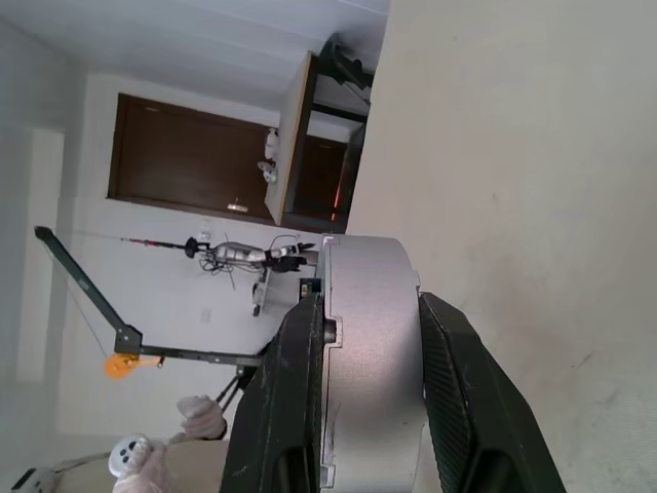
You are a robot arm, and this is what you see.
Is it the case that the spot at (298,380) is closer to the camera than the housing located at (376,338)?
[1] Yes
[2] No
1
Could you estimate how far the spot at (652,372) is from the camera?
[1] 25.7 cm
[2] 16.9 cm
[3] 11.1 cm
2
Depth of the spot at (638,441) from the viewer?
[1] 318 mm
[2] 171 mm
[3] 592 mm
2
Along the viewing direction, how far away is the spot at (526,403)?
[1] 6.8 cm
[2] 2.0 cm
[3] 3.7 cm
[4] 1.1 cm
1
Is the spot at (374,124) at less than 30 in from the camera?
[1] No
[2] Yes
2
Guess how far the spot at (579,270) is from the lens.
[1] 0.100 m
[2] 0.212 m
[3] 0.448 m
2
